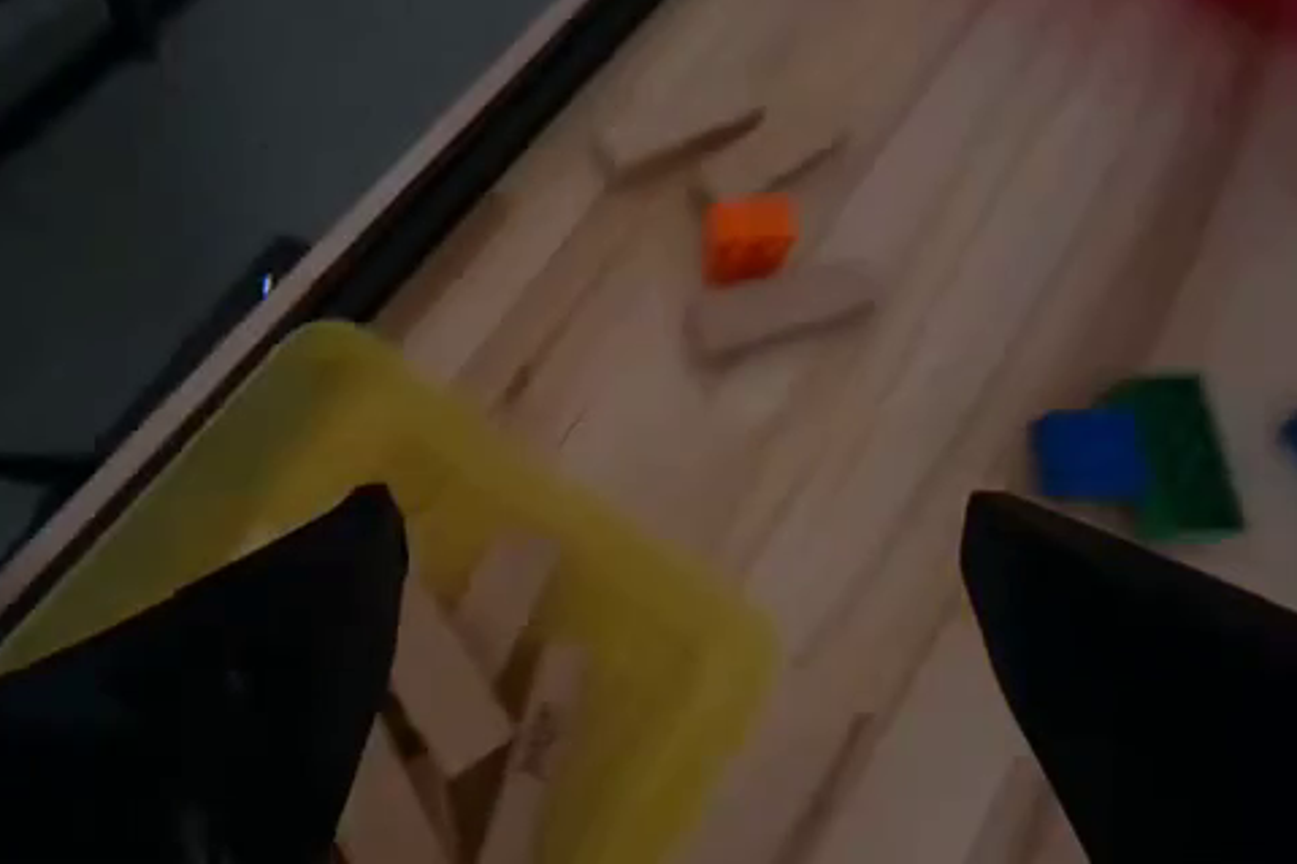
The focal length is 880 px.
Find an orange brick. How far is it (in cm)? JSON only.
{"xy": [751, 223], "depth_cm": 35.0}
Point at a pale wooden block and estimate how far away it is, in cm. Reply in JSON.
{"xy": [510, 580], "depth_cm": 30.3}
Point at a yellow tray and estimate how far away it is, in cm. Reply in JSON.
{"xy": [334, 421], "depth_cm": 32.6}
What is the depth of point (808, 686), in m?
0.315
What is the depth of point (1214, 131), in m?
0.422
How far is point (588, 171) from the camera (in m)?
0.390
